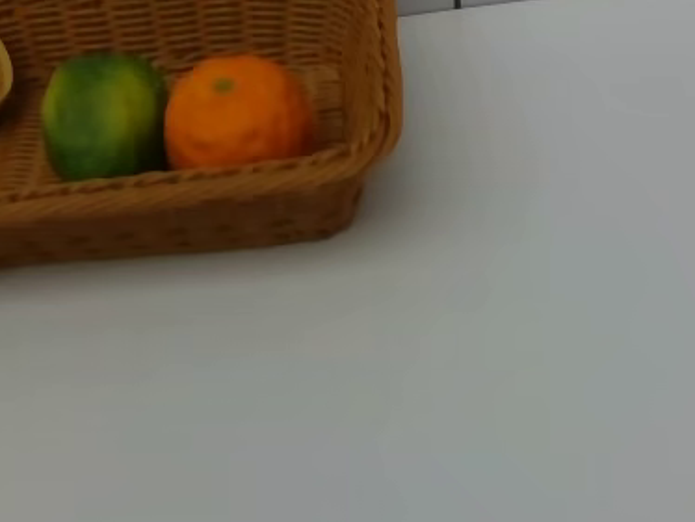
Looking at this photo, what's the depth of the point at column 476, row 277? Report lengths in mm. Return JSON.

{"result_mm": 528}

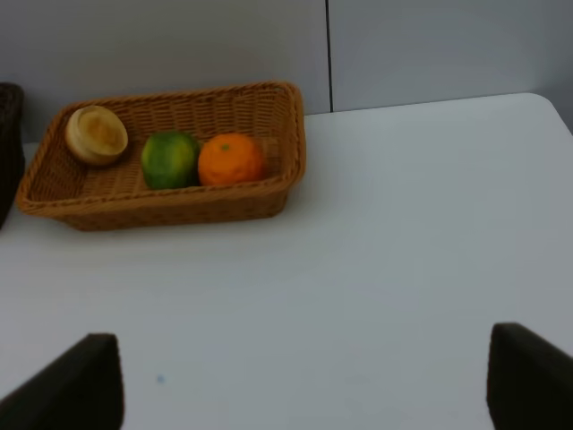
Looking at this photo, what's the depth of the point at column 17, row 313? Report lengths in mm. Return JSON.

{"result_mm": 530}

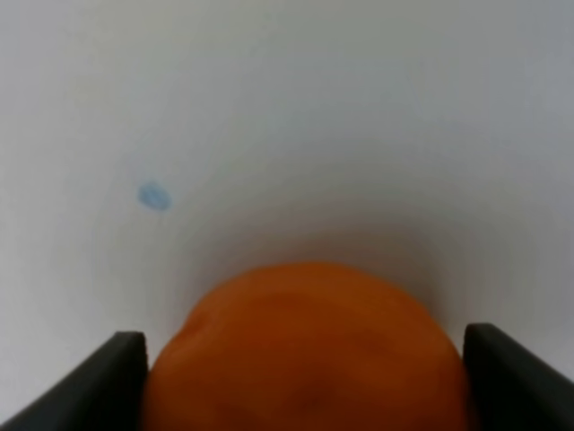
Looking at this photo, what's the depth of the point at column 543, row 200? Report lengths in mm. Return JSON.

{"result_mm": 139}

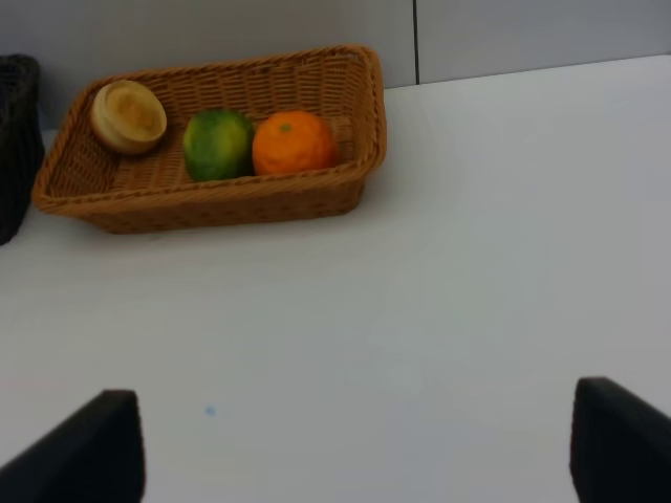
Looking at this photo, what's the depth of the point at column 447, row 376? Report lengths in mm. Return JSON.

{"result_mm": 433}

